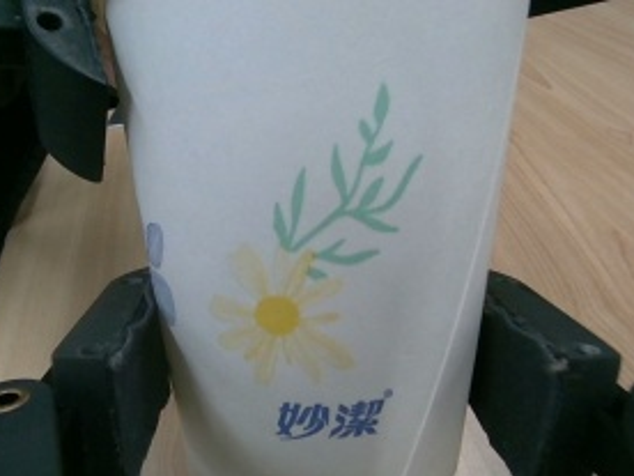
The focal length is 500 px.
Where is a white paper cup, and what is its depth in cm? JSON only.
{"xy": [320, 109], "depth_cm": 6.0}
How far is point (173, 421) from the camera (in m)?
0.220
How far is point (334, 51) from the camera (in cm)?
5.7
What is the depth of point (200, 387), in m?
0.082
